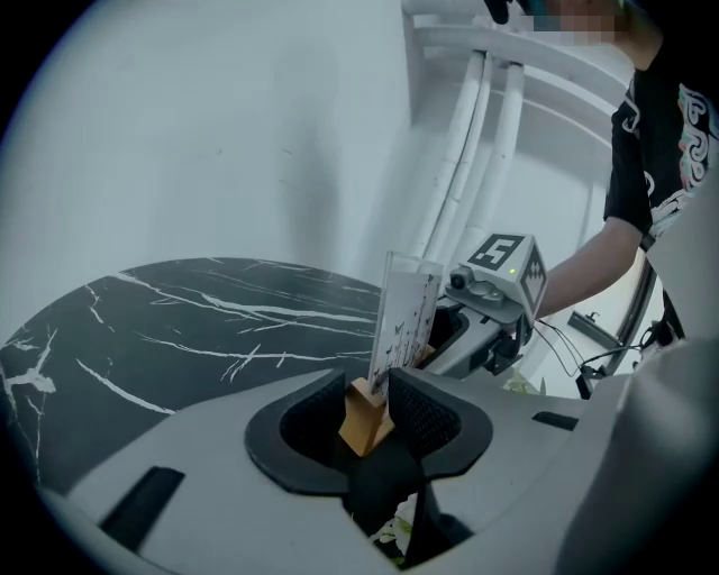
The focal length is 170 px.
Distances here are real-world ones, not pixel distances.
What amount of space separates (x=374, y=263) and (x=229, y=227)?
70.6 centimetres

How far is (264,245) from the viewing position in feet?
1.38

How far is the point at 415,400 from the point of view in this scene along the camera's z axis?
73 mm

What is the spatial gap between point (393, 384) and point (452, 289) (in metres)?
0.15

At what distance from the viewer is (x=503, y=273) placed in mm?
129

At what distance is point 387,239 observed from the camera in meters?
0.88

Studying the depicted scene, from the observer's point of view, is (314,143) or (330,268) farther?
(330,268)

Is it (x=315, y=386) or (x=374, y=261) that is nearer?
(x=315, y=386)

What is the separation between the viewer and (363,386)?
3.88 inches

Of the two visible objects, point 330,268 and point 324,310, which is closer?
point 324,310

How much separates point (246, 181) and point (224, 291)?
10.34 inches

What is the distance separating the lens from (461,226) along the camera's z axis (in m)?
0.57

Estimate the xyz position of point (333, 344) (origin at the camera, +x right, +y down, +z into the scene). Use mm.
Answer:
(-38, 76, 215)

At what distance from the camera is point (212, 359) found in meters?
0.12

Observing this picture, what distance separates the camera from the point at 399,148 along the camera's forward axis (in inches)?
29.14

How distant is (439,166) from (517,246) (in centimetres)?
61.0

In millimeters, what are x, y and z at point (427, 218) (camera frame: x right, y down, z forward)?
(248, -259, 596)

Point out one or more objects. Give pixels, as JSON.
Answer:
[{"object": "block", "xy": [362, 417]}, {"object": "clear panel", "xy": [407, 309]}]
